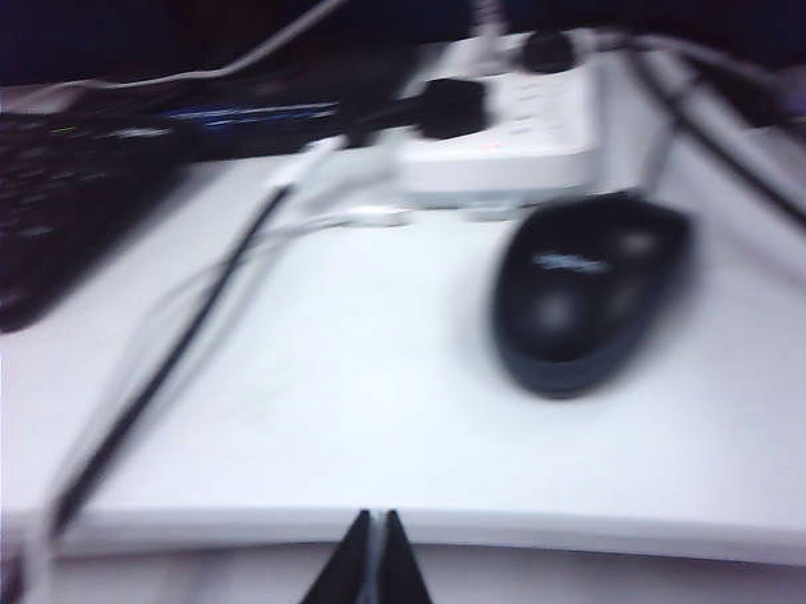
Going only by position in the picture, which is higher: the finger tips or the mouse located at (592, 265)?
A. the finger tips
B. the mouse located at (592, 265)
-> B
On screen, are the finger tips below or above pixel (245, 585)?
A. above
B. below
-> A
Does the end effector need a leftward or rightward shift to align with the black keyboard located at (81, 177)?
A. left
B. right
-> A
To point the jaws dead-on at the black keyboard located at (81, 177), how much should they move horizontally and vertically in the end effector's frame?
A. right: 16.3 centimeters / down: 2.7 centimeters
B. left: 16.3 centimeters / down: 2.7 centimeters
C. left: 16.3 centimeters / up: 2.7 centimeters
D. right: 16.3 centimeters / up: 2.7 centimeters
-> B
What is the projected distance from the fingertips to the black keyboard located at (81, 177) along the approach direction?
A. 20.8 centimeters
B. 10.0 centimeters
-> A
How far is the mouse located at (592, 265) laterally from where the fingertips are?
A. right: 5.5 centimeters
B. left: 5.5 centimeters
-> A
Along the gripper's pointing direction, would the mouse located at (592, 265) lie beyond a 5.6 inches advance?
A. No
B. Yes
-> A
